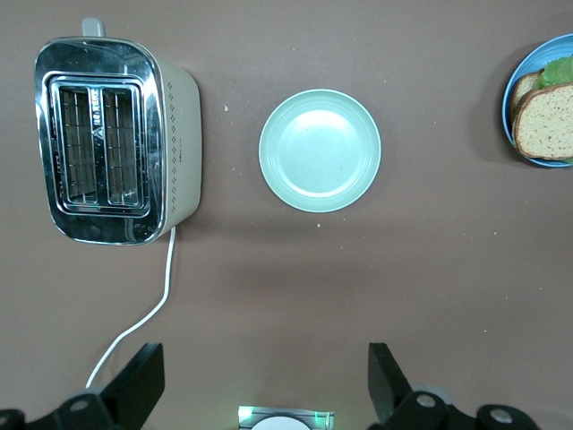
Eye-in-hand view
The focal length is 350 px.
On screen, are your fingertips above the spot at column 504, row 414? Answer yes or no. yes
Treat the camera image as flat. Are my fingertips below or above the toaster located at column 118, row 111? below
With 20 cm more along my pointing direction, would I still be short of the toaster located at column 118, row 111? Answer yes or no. yes
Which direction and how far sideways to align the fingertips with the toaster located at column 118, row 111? 20.6 cm to the left
